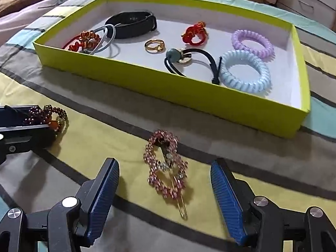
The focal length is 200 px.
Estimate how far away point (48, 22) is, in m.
0.30
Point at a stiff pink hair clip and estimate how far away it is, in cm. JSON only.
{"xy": [167, 171], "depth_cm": 12.7}
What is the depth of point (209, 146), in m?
0.14
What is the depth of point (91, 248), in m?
0.10
